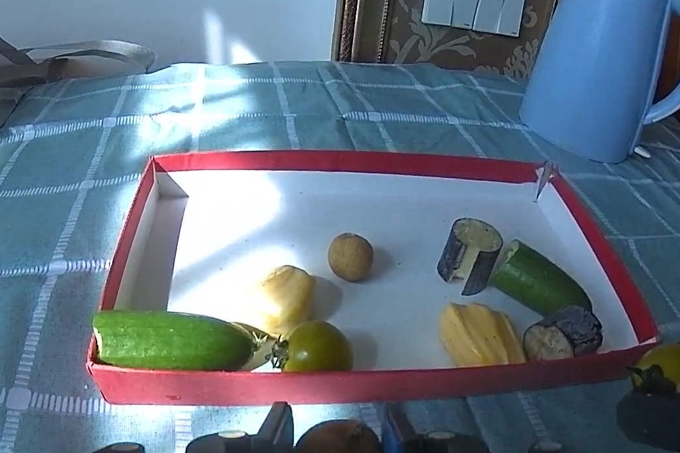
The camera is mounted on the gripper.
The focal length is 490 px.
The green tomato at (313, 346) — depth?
approx. 22.2 cm
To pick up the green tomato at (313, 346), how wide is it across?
approx. 2.3 cm
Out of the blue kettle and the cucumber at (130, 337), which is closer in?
the cucumber
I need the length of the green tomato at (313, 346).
approx. 3.5 cm
